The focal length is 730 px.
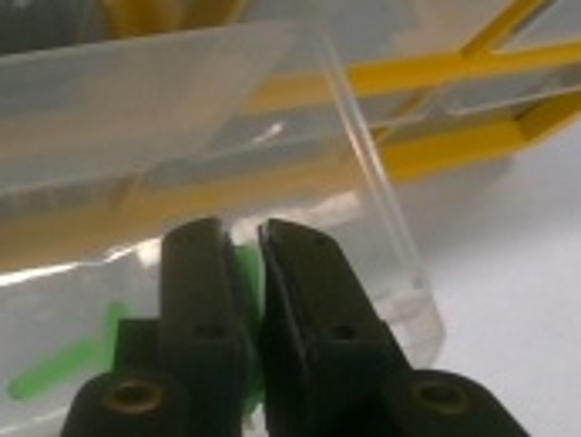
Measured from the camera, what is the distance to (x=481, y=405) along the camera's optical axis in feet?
0.244

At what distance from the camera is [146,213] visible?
32.5cm

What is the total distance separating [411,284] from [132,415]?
7.5 cm

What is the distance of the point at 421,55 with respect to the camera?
11.02 inches

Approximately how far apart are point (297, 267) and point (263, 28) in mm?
77

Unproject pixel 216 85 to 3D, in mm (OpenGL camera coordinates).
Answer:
(-18, 32, -175)

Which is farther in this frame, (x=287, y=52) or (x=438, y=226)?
(x=438, y=226)

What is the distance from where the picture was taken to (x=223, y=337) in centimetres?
7.9

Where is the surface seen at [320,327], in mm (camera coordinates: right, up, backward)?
(3, -12, -81)

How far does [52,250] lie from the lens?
1.009 ft

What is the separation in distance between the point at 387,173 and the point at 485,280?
0.086 m

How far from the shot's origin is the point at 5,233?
29.8cm

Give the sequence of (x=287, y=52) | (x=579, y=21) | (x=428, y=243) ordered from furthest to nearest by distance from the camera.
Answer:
(x=428, y=243), (x=579, y=21), (x=287, y=52)

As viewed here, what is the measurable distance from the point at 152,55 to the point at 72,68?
17 millimetres

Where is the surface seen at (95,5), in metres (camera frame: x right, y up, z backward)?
(-0.065, 0.071, -0.236)

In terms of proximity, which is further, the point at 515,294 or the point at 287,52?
the point at 515,294

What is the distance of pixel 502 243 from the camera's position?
43.2 centimetres

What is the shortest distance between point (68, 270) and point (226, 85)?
16.7cm

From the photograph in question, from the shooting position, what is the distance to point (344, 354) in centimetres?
7.8

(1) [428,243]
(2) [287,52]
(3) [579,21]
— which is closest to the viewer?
(2) [287,52]

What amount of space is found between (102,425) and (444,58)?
0.246 metres

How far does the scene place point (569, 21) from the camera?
0.295 m
